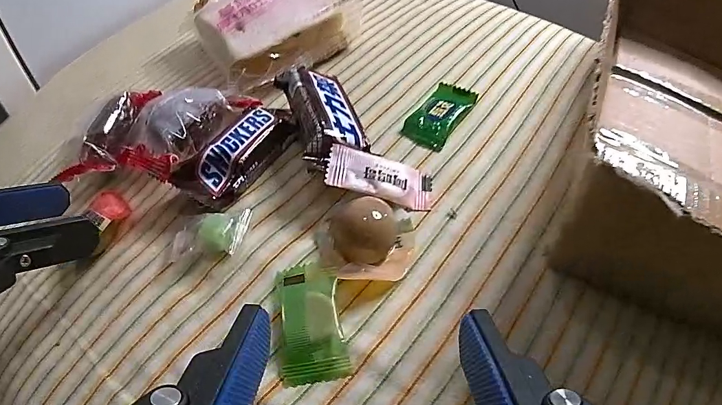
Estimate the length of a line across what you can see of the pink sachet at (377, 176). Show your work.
Actual span ≈ 4.9 cm
Opposite edges: (329, 162), (431, 193)
Span in pixels = √((431 − 329)² + (193 − 162)²) = 107 px
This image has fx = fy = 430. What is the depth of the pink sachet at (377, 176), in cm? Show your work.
Distance = focal length × actual span ÷ span in pixels = 430 × 4.9 ÷ 107 = 19.7 cm
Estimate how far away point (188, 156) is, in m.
0.191
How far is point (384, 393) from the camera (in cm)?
13.7
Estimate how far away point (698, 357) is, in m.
0.125
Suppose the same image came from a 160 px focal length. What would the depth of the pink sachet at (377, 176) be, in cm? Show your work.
Distance = focal length × actual span ÷ span in pixels = 160 × 4.9 ÷ 107 = 7.3 cm
